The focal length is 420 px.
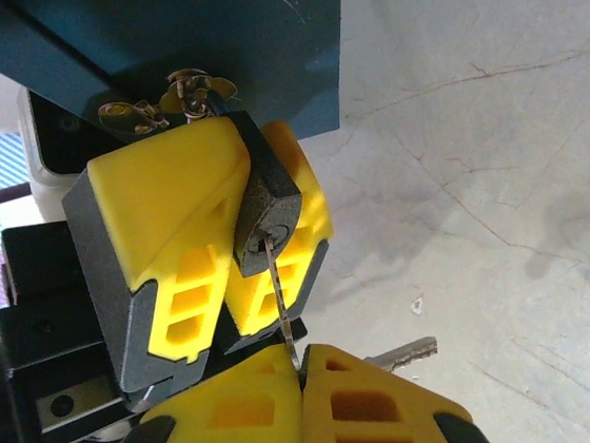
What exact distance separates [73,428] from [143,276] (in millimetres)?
67

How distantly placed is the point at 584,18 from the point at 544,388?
103 mm

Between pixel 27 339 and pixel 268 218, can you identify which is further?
pixel 27 339

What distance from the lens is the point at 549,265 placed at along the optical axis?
115 millimetres

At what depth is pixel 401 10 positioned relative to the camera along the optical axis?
14.7 cm

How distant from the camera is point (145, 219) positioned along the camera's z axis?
0.089m

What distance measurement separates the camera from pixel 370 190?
0.611 ft

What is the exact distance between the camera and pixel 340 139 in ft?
0.656

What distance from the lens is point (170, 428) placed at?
0.062 meters

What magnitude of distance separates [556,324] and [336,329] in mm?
139

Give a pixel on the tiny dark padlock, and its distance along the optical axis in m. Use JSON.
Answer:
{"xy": [267, 213], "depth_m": 0.092}

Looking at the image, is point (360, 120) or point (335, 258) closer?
point (360, 120)

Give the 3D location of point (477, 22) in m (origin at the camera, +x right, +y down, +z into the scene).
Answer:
(0.054, -0.059, 0.121)

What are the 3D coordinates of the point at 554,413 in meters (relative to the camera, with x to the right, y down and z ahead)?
(0.078, 0.057, 0.123)

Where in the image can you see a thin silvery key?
[279,296]

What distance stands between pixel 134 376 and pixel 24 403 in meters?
0.036

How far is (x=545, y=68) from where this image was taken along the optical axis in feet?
0.348

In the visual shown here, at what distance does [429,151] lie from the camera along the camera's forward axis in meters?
0.149

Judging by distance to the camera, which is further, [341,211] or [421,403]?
[341,211]
